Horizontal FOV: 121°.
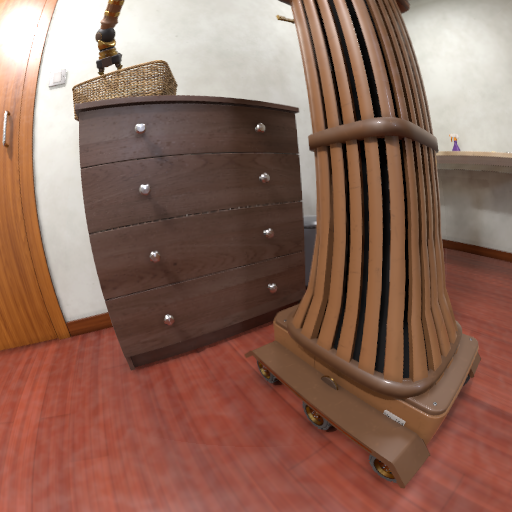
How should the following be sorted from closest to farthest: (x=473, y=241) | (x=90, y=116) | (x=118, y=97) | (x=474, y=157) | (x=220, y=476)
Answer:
(x=220, y=476) → (x=90, y=116) → (x=118, y=97) → (x=474, y=157) → (x=473, y=241)

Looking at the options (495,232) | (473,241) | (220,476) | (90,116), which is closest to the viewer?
(220,476)

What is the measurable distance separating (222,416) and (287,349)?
258 mm

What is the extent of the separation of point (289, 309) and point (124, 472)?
2.113 ft

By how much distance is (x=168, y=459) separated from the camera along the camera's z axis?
40.1 cm

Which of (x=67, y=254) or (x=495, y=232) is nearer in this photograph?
(x=67, y=254)

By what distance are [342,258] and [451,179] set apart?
81.26 inches

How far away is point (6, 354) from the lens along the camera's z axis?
0.672 metres

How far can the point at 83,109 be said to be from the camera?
18.76 inches

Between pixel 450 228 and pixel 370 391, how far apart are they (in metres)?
2.087

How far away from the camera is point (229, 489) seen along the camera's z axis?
0.334m

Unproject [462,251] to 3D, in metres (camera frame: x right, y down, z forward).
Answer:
(1.843, -0.040, 1.620)

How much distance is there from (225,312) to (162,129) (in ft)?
2.129

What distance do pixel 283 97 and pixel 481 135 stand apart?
169.2 centimetres

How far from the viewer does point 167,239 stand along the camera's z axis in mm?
702

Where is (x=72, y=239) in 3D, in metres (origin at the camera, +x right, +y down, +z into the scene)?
(-0.816, -0.073, 0.866)

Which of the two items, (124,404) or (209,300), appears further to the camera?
(209,300)

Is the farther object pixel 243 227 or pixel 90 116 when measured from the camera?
pixel 243 227

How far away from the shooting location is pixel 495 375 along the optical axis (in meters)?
0.434

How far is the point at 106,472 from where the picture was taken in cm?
32.8

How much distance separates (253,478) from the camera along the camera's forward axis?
36.0cm

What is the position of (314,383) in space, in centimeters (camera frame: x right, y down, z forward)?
(13.1, 28.6, 48.4)

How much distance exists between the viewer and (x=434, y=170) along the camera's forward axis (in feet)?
1.254
